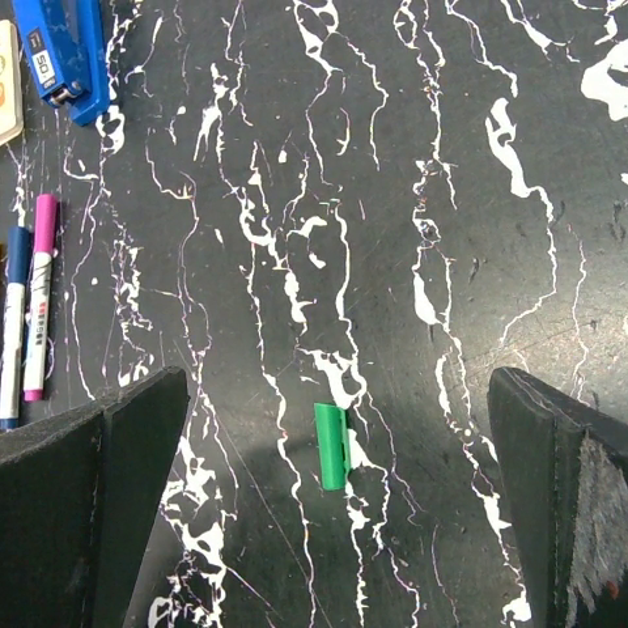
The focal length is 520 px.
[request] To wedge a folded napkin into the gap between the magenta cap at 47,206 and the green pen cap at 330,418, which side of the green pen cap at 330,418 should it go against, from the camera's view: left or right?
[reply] Left
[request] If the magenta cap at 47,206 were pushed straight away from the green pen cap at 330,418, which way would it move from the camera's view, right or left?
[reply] Left
